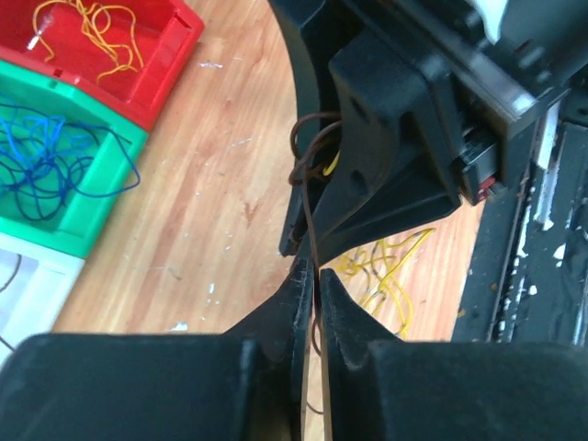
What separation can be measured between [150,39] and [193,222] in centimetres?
19.6

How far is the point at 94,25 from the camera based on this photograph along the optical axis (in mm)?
404

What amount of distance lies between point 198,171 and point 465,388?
36.7 cm

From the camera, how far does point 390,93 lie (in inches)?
3.27

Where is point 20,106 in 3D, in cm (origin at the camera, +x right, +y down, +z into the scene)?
(-24.8, -10.4, 37.4)

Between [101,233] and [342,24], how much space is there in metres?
0.333

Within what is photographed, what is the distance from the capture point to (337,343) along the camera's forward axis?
0.076m

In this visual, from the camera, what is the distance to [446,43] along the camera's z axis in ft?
0.272

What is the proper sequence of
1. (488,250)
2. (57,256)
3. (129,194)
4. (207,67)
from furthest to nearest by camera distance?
1. (207,67)
2. (129,194)
3. (488,250)
4. (57,256)

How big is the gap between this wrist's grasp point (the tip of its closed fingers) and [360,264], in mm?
209

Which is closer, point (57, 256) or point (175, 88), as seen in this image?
point (57, 256)

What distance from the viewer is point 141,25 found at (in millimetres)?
407

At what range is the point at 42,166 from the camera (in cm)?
38.0

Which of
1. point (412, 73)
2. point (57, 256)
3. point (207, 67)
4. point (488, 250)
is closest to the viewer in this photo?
point (412, 73)

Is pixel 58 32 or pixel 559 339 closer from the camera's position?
pixel 559 339

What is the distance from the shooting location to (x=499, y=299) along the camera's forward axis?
341 mm

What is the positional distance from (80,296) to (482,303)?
1.172 feet

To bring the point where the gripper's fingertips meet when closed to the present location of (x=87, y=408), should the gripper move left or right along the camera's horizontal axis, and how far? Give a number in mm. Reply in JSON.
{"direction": "left", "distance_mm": 24}

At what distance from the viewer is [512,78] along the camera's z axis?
0.254 feet

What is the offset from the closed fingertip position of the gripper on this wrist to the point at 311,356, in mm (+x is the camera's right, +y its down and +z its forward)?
(7, 96, 187)

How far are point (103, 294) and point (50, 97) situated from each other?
0.555ft

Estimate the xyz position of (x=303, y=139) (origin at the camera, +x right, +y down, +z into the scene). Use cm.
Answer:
(0.4, -2.9, 14.2)

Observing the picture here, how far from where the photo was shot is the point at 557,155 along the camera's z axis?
0.362 m

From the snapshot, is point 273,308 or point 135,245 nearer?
point 273,308

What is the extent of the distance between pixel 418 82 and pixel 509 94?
0.018 m

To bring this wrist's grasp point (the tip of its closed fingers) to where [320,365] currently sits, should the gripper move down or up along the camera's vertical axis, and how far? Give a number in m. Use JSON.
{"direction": "down", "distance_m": 0.103}

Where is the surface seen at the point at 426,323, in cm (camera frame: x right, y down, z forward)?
(11.5, 9.0, 33.6)
